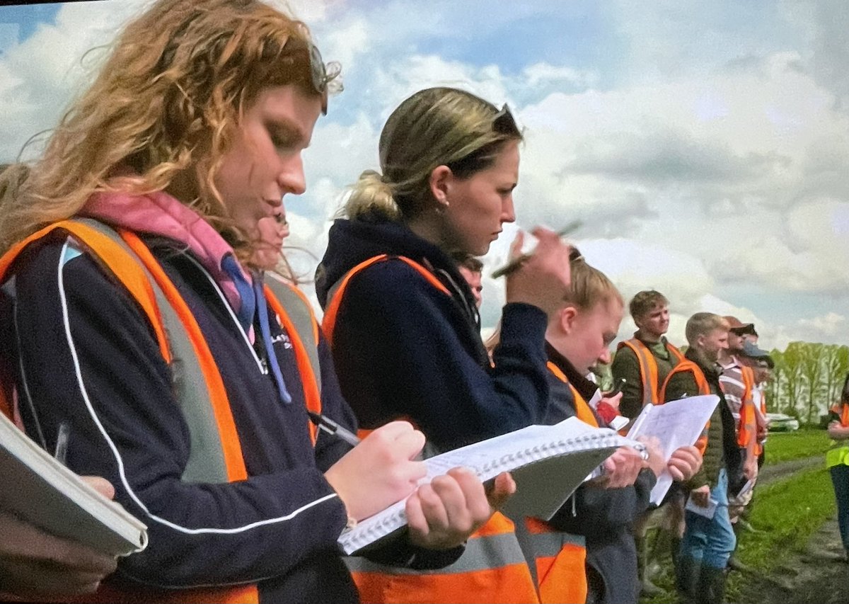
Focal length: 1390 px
* **the white page of paper at 673,430 distance to camera:** 2.28 metres
